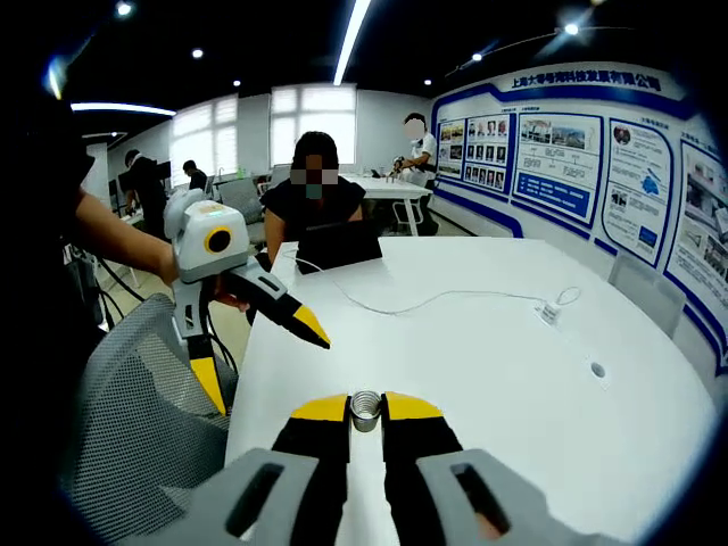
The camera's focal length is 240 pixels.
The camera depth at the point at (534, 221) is 212 cm.
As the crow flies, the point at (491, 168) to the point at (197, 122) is 527 cm.
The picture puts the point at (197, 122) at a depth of 299 cm.
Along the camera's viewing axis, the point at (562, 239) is 176 cm out.
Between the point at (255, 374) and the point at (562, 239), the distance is 259 cm.
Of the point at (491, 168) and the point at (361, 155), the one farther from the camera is the point at (361, 155).
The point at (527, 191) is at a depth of 213 cm.
